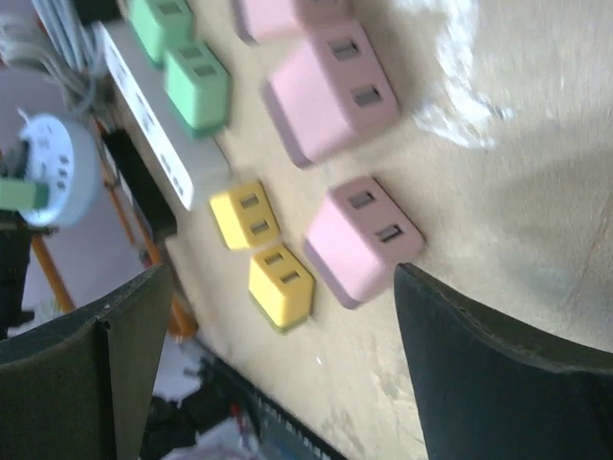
### To get the yellow plug at (280, 284) over to the pink plug at (363, 237), would it have to move closer to the camera or farther from the camera?
closer

### Does the pink plug fall outside a 0.02 meters band around the gripper's pointing axis? (Note: this means strictly more than that distance away.)
Answer yes or no.
yes

